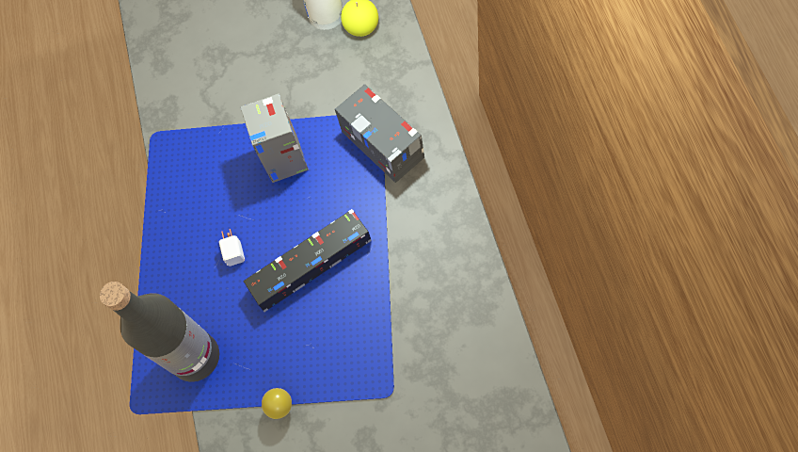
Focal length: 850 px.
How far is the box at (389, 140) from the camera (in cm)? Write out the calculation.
Actual size ≈ 14.8 cm
Edge pixels: (346, 100), (415, 165)
Size in pixels = √((415 - 346)² + (165 - 100)²) = 95 px
Distance = focal length · actual size / size in pixels = 850 · 14.8 / 95 = 132.4 cm
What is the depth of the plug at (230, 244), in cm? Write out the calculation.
Actual size ≈ 4.8 cm
Edge pixels: (227, 233), (235, 263)
Size in pixels = √((235 - 227)² + (263 - 233)²) = 31 px
Distance = focal length · actual size / size in pixels = 850 · 4.8 / 31 = 131.6 cm
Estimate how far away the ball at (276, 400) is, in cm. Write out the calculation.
Actual size ≈ 4.1 cm
Edge pixels: (276, 388), (276, 418)
Size in pixels = 418 - 388 = 30 px
Distance = focal length · actual size / size in pixels = 850 · 4.1 / 30 = 116.2 cm
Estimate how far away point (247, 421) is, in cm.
121.9
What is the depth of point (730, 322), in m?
0.972
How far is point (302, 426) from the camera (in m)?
1.209
